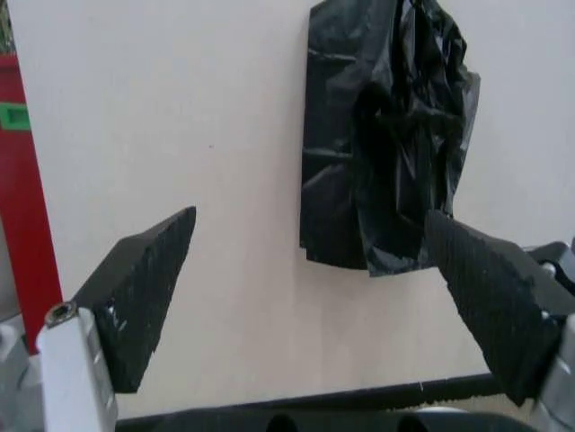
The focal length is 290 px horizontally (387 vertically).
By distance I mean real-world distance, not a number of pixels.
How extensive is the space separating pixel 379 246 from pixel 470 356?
50.3 centimetres

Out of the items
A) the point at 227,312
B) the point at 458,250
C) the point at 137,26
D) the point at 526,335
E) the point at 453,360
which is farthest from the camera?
the point at 453,360

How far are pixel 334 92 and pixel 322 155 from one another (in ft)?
0.256

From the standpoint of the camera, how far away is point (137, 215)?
515 millimetres

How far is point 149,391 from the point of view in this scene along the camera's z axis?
615 mm

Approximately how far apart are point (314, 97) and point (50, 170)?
446 millimetres

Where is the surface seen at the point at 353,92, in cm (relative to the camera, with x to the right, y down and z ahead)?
(10.6, -15.2, 46.3)

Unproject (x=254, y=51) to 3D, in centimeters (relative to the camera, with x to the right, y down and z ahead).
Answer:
(-5.4, -20.8, 47.9)

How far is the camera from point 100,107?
0.460 m

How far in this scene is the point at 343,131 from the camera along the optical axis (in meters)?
0.471

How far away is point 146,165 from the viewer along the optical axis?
0.496 meters

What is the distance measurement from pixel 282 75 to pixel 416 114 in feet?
0.728

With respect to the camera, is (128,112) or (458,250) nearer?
(458,250)

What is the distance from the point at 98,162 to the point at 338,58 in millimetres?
418

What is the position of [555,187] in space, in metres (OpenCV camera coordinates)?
(0.613, -0.054, 0.658)

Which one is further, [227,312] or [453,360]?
[453,360]

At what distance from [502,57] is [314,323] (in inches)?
21.56

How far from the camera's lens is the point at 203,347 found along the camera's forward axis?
60.9 centimetres

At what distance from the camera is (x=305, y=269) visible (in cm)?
60.2

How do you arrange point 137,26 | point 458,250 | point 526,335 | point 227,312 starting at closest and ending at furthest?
1. point 526,335
2. point 458,250
3. point 137,26
4. point 227,312

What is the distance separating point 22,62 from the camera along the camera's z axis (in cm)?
42.5

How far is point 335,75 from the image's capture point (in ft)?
1.534

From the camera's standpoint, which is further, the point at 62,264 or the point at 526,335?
the point at 62,264
